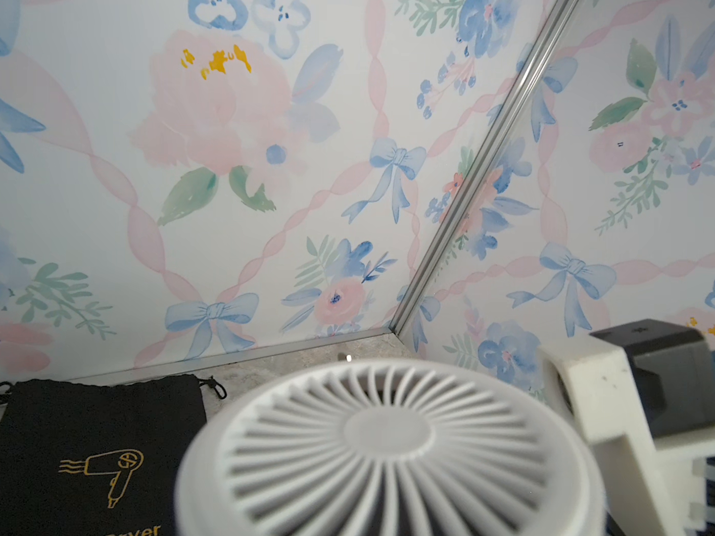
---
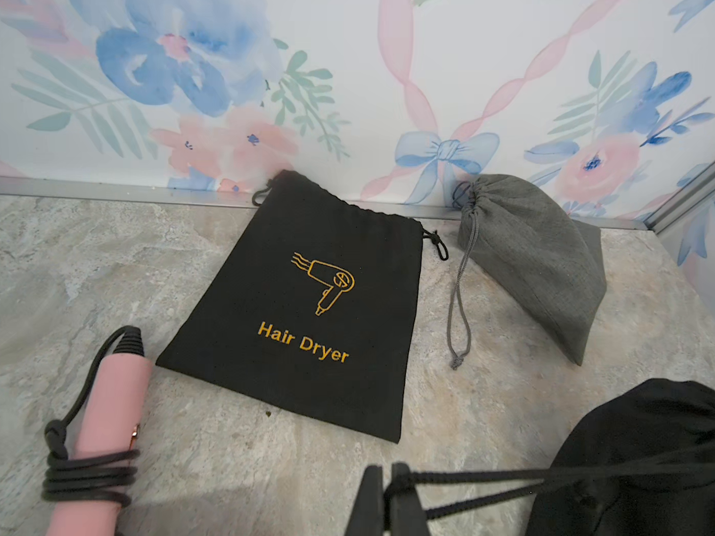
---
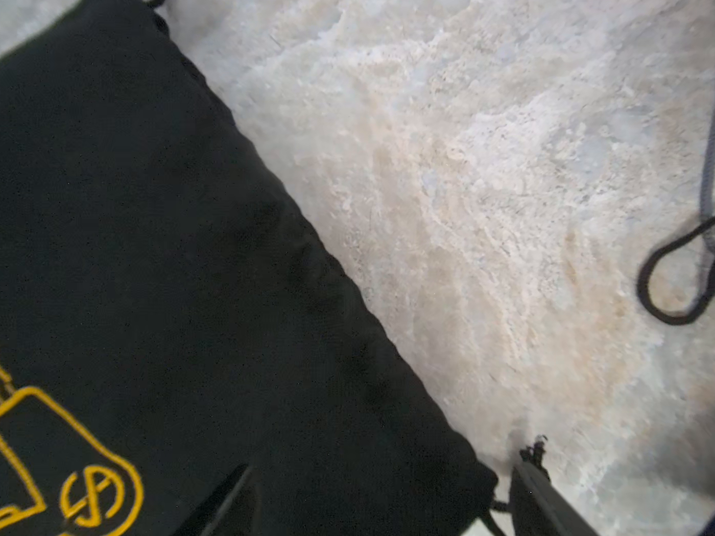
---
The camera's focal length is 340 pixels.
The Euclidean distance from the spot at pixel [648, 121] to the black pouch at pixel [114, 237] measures 21.3 centimeters.
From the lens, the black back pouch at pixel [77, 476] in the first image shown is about 37.7 centimeters away.
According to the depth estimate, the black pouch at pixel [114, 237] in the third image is 12.1 centimeters from the camera.
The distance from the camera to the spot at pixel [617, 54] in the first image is 59.6 centimeters.
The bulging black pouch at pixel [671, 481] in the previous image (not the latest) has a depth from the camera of 20.4 centimeters.
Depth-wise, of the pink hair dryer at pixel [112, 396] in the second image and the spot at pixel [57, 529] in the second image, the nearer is the spot at pixel [57, 529] in the second image.
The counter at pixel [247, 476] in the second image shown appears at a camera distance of 27.1 centimeters.
